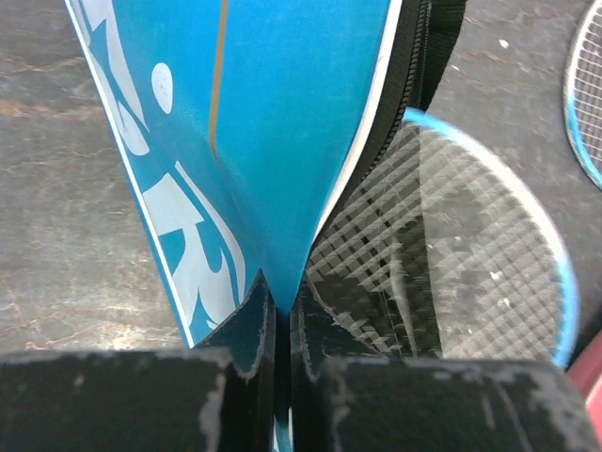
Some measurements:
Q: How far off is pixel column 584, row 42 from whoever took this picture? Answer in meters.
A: 0.377 m.
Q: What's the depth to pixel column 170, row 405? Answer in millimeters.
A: 31 mm.
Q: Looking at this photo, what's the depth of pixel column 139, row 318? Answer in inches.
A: 11.1 in.
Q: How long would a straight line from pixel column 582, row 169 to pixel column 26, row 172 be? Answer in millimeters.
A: 453 mm.
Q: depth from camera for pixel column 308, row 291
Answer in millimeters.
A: 117 mm.
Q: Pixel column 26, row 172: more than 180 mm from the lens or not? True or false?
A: True.
